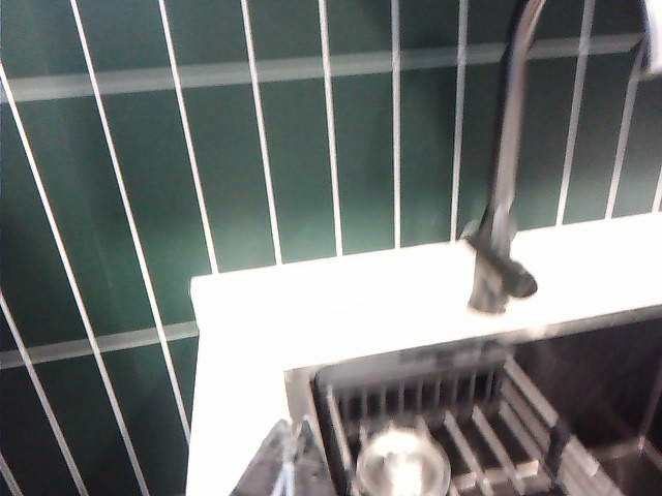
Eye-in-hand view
the round metal drain left/right from fingers	right by 7 cm
in-hand camera vertical offset from the gripper's centerline to the round metal drain	down by 31 cm
the round metal drain axial distance ahead of gripper	22 cm
